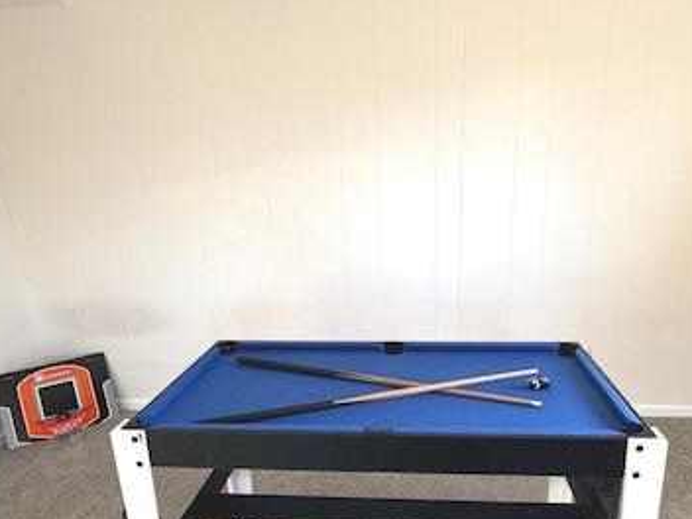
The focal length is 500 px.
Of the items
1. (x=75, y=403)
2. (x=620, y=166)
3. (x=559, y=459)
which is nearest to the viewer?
(x=559, y=459)

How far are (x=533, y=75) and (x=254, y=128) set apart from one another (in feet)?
4.60

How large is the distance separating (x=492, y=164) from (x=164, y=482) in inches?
86.1

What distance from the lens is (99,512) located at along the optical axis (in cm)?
211

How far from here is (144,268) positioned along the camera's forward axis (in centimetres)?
292

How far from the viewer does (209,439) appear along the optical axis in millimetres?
1215

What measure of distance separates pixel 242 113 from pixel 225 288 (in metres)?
0.93

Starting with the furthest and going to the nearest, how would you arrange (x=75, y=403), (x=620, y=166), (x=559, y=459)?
(x=75, y=403) → (x=620, y=166) → (x=559, y=459)

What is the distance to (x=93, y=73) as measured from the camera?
278 centimetres

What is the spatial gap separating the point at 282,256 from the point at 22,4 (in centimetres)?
175

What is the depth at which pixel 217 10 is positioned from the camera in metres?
2.64

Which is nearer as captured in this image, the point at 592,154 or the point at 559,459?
the point at 559,459

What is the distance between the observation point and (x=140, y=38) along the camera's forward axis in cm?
272

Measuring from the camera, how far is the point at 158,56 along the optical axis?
2719mm

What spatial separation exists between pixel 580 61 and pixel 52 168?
2.74 meters

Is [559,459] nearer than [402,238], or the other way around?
[559,459]

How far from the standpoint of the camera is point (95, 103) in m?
2.80

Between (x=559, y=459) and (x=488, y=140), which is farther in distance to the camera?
(x=488, y=140)

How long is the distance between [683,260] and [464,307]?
3.71ft

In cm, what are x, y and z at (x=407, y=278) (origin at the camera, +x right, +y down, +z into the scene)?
(35, 12, 270)

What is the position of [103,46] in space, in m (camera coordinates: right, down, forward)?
(-1.19, -1.04, 2.75)

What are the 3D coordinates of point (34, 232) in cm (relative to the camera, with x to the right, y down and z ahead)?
(-169, -12, 296)

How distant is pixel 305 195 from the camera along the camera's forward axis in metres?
2.71
